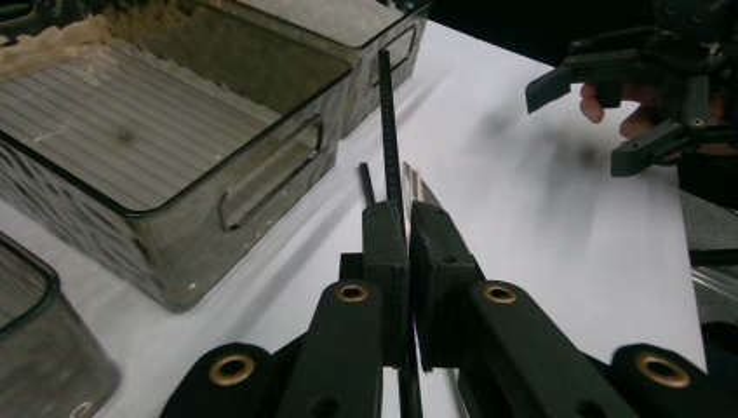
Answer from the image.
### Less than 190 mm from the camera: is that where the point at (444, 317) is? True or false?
true

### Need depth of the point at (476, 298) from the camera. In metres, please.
~0.070 m

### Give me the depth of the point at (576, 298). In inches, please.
~9.3 in

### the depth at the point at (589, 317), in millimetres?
~229 mm

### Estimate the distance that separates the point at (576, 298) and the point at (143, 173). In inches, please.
~11.3 in

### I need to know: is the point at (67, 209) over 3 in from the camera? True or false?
true

